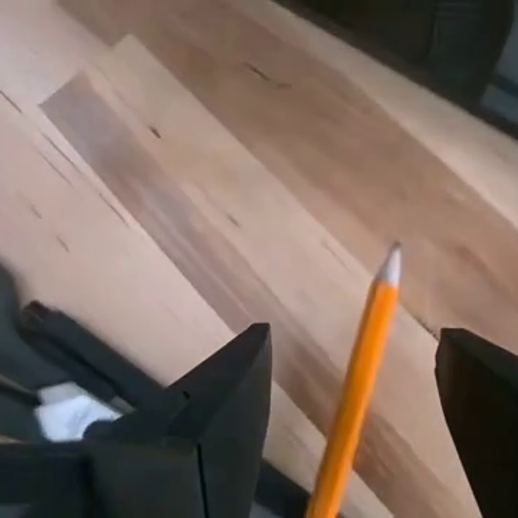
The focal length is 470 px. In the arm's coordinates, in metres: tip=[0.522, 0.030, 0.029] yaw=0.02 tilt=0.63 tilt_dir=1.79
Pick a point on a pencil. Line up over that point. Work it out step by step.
Pencil: at (363, 376)
Spot straight below the gripper: (363, 347)
Offset right in the picture ≈ 0.000 m
Offset up in the picture ≈ -0.007 m
Picture right, in the arm's axes = (cos(yaw), sin(yaw)) = (cos(0.02), sin(0.02)) = (1.000, 0.020)
Picture up, in the arm's axes = (-sin(yaw), cos(yaw)) = (-0.020, 1.000)
Move = offset right × picture right + offset up × picture up = 0.000 × (1.000, 0.020) + (-0.007) × (-0.020, 1.000) = (0.000, -0.007) m
Goal = tip + move = (0.522, 0.030) + (0.000, -0.007) = (0.522, 0.023) m
Length of the move = √(0.000² + (-0.007)²) = 0.007 m
Already lined up (within 0.02 m)? 0.007 < 0.02, so yes
